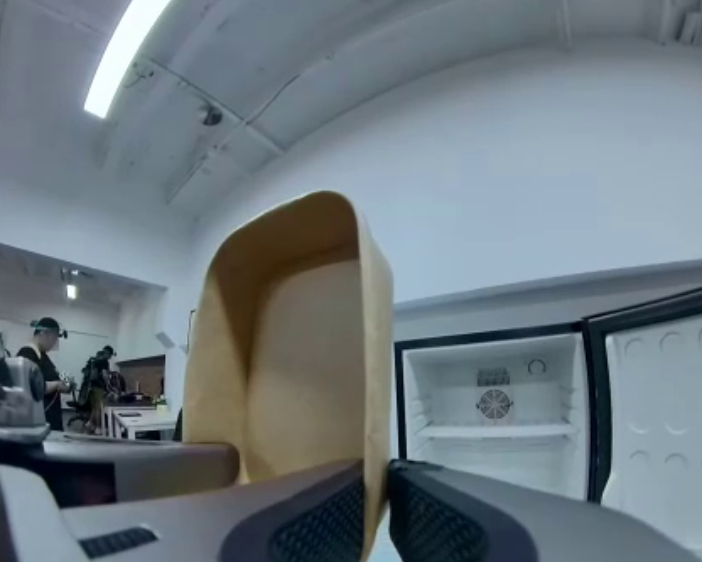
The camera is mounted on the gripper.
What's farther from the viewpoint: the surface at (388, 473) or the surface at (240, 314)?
The surface at (240, 314).

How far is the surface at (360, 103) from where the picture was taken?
72.6 inches.

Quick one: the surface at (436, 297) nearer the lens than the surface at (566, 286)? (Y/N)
N.

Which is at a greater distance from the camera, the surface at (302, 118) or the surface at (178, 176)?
The surface at (178, 176).

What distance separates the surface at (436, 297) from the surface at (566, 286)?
20.2 inches.

